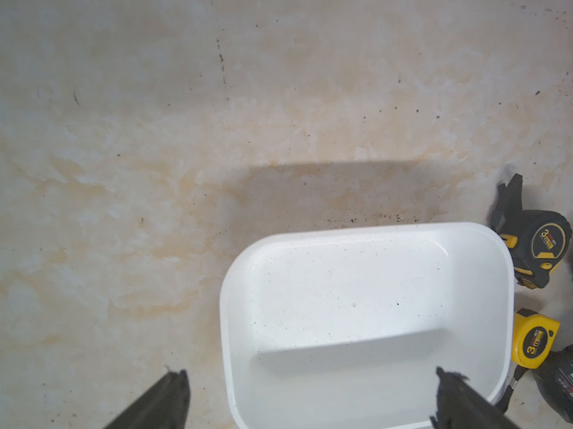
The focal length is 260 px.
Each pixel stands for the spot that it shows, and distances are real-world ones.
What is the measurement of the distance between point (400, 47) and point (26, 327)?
421mm

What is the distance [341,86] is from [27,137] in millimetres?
271

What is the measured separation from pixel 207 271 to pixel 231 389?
0.322 ft

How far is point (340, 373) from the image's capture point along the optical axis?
0.255 meters

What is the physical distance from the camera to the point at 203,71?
242 millimetres

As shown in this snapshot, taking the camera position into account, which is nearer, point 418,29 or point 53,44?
point 53,44

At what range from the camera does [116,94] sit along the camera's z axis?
23.7cm

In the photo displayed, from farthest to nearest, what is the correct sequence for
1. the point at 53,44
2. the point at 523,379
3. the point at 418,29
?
the point at 523,379, the point at 418,29, the point at 53,44

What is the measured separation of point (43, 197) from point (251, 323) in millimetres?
206

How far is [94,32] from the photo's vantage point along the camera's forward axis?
23.4 cm

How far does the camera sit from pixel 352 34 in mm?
251

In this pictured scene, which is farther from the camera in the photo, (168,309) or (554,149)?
(554,149)

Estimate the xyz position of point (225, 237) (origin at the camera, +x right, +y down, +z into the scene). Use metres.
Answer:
(-0.056, 0.022, 0.250)

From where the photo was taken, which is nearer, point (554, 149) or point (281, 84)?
point (281, 84)

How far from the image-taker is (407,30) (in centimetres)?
25.5

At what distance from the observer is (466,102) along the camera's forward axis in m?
0.263

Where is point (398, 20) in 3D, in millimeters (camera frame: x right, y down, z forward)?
(107, -172, 254)

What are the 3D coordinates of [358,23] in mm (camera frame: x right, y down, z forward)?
(68, -165, 251)

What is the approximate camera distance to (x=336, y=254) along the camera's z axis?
0.257 m

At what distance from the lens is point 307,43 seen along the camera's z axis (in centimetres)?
24.8

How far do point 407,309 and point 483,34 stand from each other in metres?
0.271

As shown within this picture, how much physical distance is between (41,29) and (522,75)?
1.437ft

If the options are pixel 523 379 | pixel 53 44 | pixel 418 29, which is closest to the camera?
pixel 53 44
